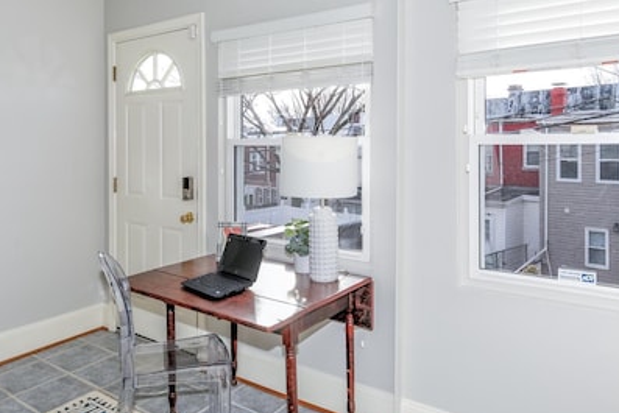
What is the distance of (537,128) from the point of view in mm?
1928

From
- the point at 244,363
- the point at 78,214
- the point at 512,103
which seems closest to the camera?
the point at 512,103

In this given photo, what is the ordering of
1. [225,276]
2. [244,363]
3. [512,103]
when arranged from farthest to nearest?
[244,363] > [225,276] > [512,103]

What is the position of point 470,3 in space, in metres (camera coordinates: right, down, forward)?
(0.67, -0.85, 1.97)

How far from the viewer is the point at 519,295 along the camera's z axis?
6.52 feet

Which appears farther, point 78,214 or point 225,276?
point 78,214

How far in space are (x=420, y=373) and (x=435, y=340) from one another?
18 cm

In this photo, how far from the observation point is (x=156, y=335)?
3.39 m

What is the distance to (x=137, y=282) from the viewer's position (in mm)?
2287

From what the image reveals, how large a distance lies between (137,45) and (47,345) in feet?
7.00

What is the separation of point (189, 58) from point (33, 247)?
166cm

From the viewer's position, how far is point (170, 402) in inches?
98.6

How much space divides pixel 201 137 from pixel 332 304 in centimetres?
141

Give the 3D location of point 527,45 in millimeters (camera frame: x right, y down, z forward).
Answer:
(856, -631, 1846)

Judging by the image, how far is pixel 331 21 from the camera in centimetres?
232

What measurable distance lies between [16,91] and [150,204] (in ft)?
3.64

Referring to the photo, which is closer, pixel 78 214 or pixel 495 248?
pixel 495 248

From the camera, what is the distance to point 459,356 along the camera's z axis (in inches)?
84.8

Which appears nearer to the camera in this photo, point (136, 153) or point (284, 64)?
point (284, 64)

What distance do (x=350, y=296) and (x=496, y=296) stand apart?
625 millimetres

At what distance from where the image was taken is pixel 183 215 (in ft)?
10.3

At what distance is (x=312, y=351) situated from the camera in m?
2.58

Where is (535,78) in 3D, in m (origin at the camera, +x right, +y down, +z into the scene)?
(0.92, -0.52, 1.92)
